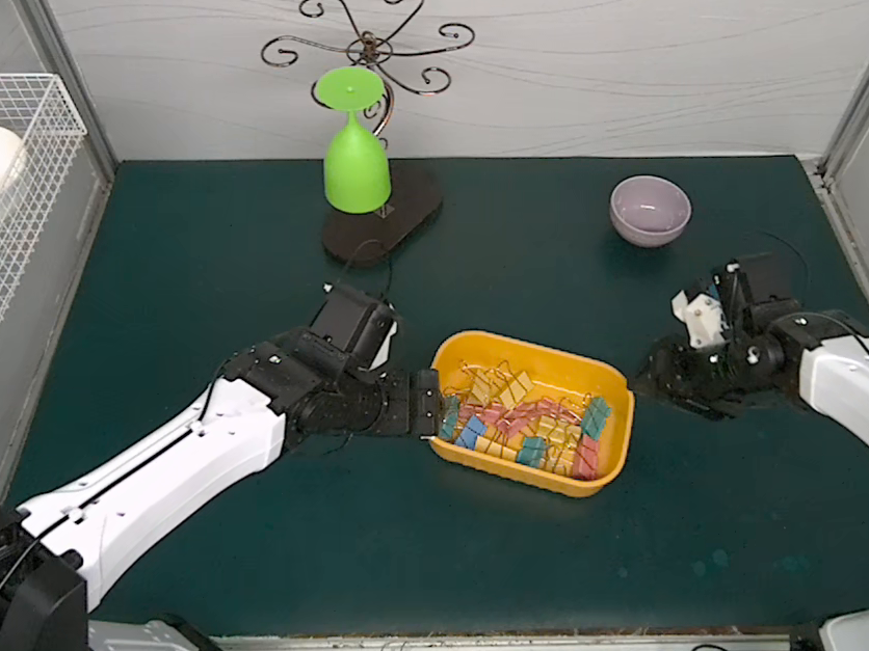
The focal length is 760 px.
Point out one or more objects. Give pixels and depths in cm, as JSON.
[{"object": "yellow plastic storage box", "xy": [555, 421], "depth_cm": 90.6}, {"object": "dark metal cup stand", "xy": [417, 198], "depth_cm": 118.3}, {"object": "lilac ceramic bowl", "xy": [647, 209], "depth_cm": 114.5}, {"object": "green plastic goblet", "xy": [358, 161], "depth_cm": 91.4}]
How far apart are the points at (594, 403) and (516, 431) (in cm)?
10.2
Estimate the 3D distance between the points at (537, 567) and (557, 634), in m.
0.069
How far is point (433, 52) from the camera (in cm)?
91.1
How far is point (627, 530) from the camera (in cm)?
87.2
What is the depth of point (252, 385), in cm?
57.8
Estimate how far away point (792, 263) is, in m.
0.745
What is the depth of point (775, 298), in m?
0.715
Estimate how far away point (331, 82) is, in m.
0.852
